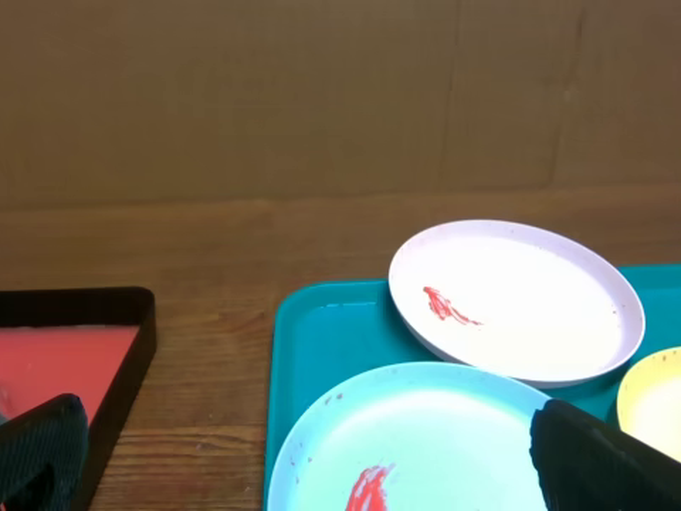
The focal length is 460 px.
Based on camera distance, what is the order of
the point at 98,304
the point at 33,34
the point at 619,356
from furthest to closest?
1. the point at 33,34
2. the point at 98,304
3. the point at 619,356

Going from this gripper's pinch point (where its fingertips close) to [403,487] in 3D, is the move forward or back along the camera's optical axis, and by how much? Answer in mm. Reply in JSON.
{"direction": "forward", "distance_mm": 158}

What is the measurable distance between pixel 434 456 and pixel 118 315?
0.861ft

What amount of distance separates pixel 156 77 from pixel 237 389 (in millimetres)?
412

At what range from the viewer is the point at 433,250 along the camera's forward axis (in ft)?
1.372

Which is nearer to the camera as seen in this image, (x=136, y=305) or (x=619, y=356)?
(x=619, y=356)

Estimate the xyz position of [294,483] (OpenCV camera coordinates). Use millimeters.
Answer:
(-25, 124, 248)

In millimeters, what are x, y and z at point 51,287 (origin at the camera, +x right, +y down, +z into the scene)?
(-287, 32, 437)

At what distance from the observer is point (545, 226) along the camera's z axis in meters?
0.532

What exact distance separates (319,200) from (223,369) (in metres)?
0.315

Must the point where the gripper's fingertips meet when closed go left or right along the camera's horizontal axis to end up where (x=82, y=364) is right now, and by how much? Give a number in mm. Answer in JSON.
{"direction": "left", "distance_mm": 186}

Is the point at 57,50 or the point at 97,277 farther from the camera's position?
the point at 57,50

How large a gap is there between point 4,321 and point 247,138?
344mm

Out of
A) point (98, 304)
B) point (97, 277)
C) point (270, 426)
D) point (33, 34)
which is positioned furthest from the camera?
point (33, 34)

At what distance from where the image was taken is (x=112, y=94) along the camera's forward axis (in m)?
0.551

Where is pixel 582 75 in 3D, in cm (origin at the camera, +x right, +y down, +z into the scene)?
(29.1, -21.7, 57.3)

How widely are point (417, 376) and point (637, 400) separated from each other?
5.29 inches

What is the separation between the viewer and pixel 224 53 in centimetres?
53.7

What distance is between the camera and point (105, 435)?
0.267 metres

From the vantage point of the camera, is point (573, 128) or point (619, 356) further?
point (573, 128)

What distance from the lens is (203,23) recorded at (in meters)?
0.521

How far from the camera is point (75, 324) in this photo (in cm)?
36.6

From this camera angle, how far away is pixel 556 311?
37.7 centimetres

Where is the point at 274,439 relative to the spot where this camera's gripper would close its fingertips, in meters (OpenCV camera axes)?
(-0.033, 0.076, 0.179)

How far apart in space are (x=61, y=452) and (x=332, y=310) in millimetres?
314

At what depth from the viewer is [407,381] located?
304 millimetres

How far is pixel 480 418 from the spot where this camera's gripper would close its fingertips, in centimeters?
22.9
